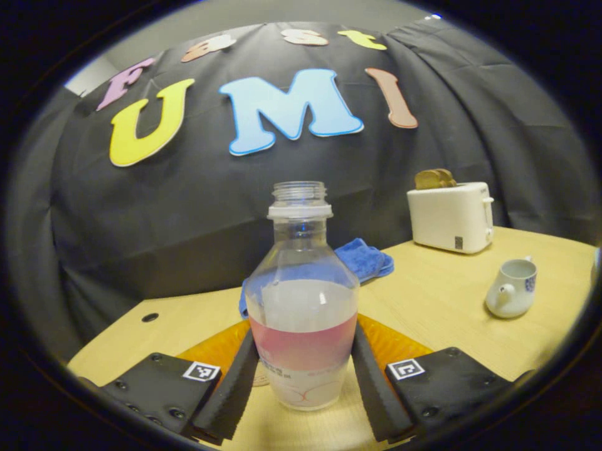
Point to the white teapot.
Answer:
(512, 288)

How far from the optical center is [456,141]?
60.3cm

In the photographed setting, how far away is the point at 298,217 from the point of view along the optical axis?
0.094 meters

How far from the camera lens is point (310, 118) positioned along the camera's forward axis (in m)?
0.497

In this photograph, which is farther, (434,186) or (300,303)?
(434,186)

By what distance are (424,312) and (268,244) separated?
0.408 m

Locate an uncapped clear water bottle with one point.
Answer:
(302, 300)

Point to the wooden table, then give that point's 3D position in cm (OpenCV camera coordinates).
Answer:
(443, 300), at (23.5, 13.9, 24.5)

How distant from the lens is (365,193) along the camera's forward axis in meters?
0.545

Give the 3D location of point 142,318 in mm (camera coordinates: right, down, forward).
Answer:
(-463, 304, 381)

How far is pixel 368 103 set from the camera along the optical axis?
0.518 m

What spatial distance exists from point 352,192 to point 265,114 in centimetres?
35.5

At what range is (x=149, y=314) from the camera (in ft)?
1.335

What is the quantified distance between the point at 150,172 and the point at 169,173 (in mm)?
72

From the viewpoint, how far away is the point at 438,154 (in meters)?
0.583

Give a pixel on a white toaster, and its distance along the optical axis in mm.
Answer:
[452,217], 366 mm

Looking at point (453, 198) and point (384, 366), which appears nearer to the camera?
point (384, 366)

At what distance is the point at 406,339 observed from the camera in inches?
3.23

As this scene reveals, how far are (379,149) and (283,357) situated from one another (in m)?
0.623

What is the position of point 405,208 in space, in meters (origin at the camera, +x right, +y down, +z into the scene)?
(0.331, -0.064, 0.573)
